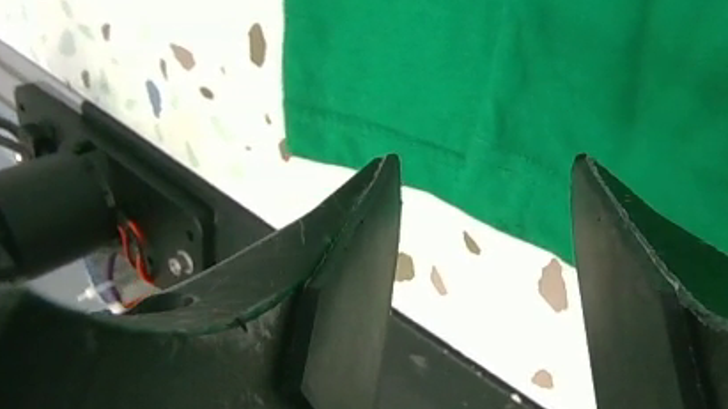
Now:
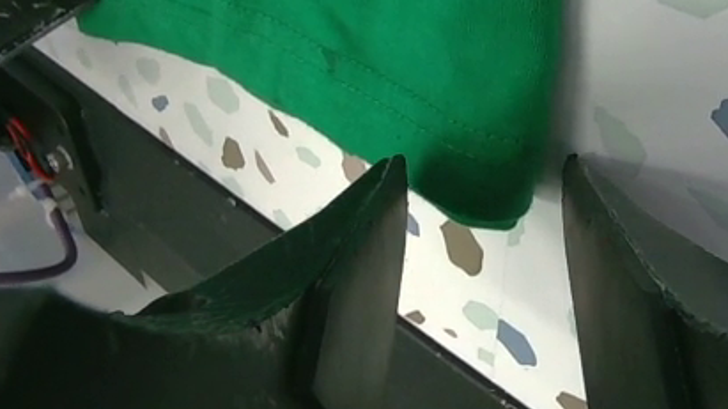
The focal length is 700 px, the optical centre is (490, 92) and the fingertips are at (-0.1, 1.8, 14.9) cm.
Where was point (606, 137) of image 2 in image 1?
out of view
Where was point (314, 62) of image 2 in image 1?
[562, 196]
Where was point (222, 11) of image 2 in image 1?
[482, 149]
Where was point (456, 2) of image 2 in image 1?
[718, 160]
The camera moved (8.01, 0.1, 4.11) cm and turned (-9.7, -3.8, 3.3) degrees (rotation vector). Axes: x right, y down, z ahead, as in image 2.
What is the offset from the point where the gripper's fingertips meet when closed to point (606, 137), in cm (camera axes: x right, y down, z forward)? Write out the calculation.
Match in image 1: out of view, so can't triangulate
Estimated depth: about 14.1 cm
Right of the camera = (x - centre x) * depth / focal length = (606 - 490) * 14.1 / 700 = 2.3 cm
Down from the camera = (y - centre y) * depth / focal length = (137 - 92) * 14.1 / 700 = 0.9 cm
Offset = (right, down, depth) - fingertips = (2.3, 0.9, 14.1) - (-0.1, 1.8, 14.9) = (2.4, -0.9, -0.8) cm
Would the fingertips close on that exact spot? maybe
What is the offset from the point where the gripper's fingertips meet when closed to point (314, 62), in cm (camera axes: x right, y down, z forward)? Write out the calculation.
Match in image 1: (562, 196)
Lens distortion: small
With the camera's turn undone = (562, 196) rotated by (9.7, 3.8, -3.3) degrees = (611, 72)
Disparity in x = 611 - 314 = 297 px
Pixels from centre = 611 - 490 = 121 px
Depth = (focal length * move right - pixels from centre * move ahead) / disparity = (700 * 8.01 - 121 * 4.11) / 297 = (5607 - 497.31) / 297 = 5109.69 / 297 = 17.2 cm
Right of the camera = (x - centre x) * depth / focal length = (314 - 490) * 17.2 / 700 = -4.3 cm
Down from the camera = (y - centre y) * depth / focal length = (62 - 92) * 17.2 / 700 = -0.7 cm
Offset = (right, down, depth) - fingertips = (-4.3, -0.7, 17.2) - (-0.1, 1.8, 14.9) = (-4.2, -2.5, 2.3) cm
Would the fingertips close on that exact spot? no
